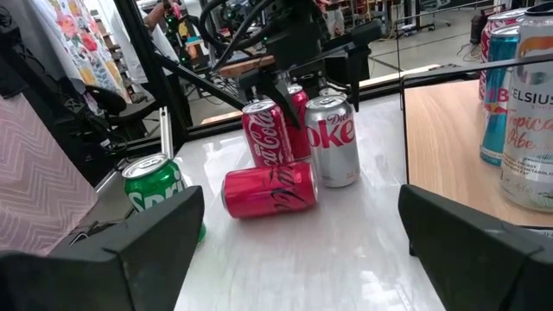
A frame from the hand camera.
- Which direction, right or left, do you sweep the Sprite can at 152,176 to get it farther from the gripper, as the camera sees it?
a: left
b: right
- a
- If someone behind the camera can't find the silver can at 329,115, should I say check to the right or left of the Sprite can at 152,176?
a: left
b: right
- b
